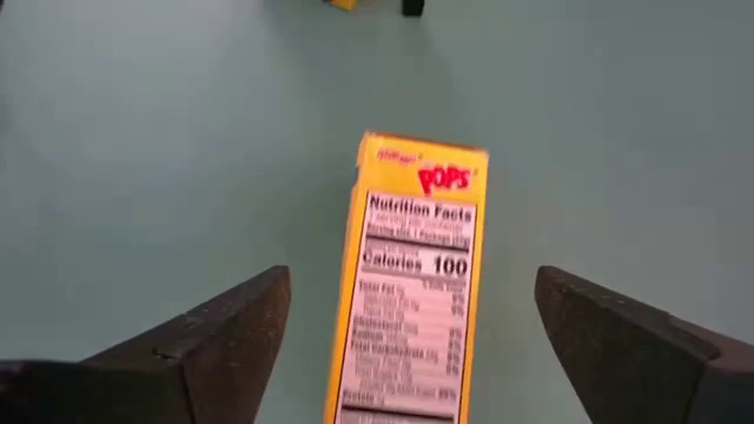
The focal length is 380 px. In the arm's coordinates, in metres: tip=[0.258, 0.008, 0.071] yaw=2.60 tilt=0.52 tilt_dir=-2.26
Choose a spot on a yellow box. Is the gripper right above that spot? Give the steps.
Yellow box: at (412, 254)
Where the gripper would land: (410, 282)
Offset right in the picture: about 0.001 m
Offset up in the picture: about 0.009 m
Picture right, in the arm's axes = (cos(yaw), sin(yaw)) = (cos(2.60), sin(2.60)) = (-0.857, 0.516)
Picture up, in the arm's axes = (-sin(yaw), cos(yaw)) = (-0.516, -0.857)
Move = offset right * picture right + offset up * picture up = 0.001 * (-0.857, 0.516) + 0.009 * (-0.516, -0.857) = (-0.006, -0.007) m
New position = tip + move = (0.258, 0.008) + (-0.006, -0.007) = (0.252, 0.001) m
Length of the move = sqrt((-0.006)^2 + (-0.007)^2) = 0.009 m
Lined up (within 0.02 m)? 0.009 < 0.02, so yes
